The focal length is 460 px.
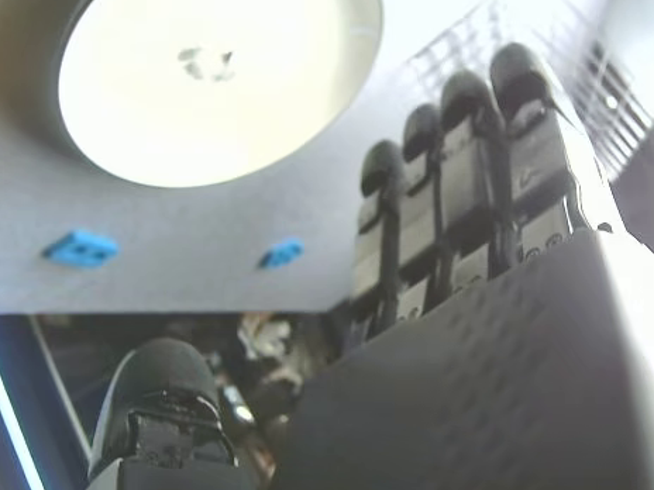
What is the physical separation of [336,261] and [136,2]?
546 mm

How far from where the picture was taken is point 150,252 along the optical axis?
0.435 m

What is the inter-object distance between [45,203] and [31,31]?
0.127 meters

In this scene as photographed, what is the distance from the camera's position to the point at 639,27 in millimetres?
453

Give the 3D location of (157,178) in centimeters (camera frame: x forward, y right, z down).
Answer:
(29.7, -10.0, -4.0)

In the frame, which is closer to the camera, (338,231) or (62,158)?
(62,158)

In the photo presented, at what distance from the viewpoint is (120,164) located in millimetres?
273

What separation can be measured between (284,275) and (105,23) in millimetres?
476

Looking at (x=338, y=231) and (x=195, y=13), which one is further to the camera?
(x=338, y=231)

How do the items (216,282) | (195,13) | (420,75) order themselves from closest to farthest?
(195,13)
(420,75)
(216,282)

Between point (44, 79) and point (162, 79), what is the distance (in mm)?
56

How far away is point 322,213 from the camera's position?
0.559 metres

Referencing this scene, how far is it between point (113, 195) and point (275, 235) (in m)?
0.220

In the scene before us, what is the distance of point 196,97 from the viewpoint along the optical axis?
0.302 m

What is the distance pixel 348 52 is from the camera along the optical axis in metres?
0.315

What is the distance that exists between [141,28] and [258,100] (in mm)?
99

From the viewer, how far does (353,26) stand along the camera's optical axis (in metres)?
0.298

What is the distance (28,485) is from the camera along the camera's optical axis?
21.08 inches

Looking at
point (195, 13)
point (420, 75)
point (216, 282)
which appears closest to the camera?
point (195, 13)

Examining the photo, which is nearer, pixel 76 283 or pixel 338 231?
pixel 76 283

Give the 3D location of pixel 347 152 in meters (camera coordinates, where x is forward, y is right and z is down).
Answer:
(0.463, 0.020, -0.092)

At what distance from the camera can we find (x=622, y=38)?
0.484m

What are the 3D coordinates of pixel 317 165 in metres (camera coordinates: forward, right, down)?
(0.457, -0.008, -0.077)
